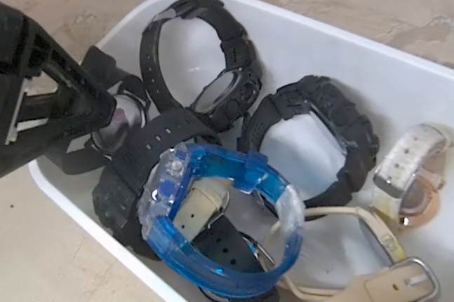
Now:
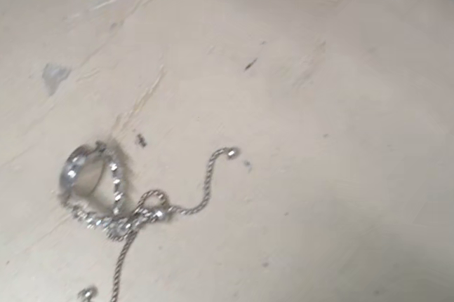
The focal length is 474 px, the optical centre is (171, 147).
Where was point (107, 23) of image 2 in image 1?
out of view
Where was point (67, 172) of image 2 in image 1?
out of view
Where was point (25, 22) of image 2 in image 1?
out of view
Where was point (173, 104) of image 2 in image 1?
out of view
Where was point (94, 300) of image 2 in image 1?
out of view
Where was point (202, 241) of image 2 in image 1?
out of view
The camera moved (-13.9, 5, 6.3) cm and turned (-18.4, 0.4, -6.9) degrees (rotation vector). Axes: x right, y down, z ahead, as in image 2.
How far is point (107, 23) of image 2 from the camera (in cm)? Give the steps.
In image 1: out of view, so can't triangulate
Depth: about 26.8 cm
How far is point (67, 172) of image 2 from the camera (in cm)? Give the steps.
In image 1: out of view, so can't triangulate
Depth: about 24.5 cm
